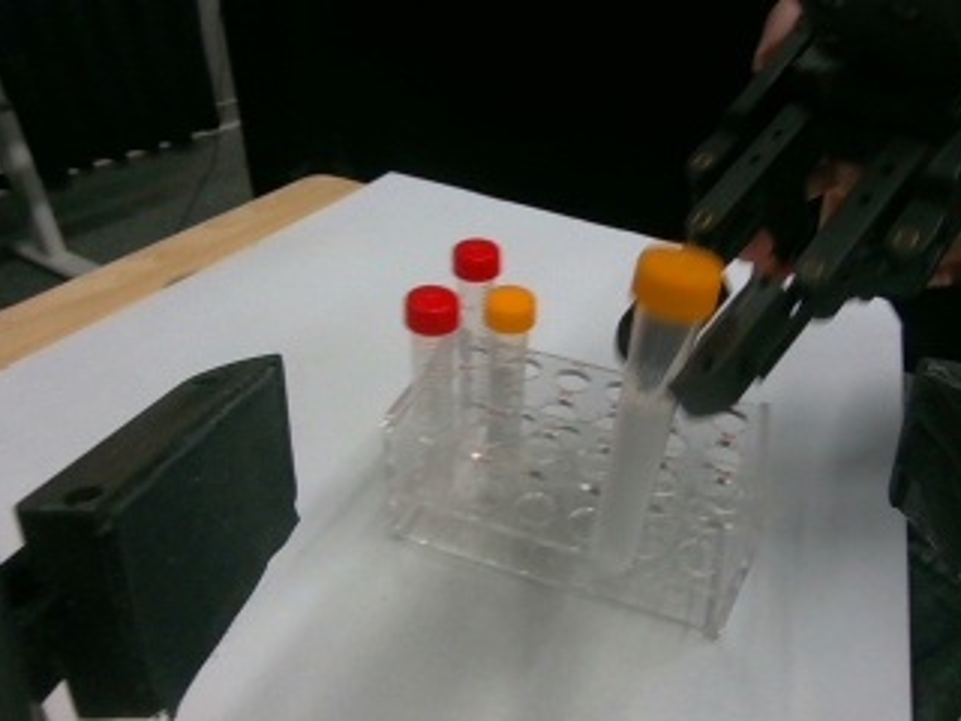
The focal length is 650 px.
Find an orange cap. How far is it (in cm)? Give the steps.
Position in the image: (680, 268)
Edges: (636, 276), (719, 289)
Span in the image = √((719 - 636)² + (289 - 276)²) = 84 px
Real span ≈ 2.0 cm
Distance = focal length × real span / span in the image = 650 × 2.0 / 84 = 15.5 cm
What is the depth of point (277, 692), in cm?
24.6
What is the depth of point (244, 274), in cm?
49.4
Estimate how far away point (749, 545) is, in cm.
24.2
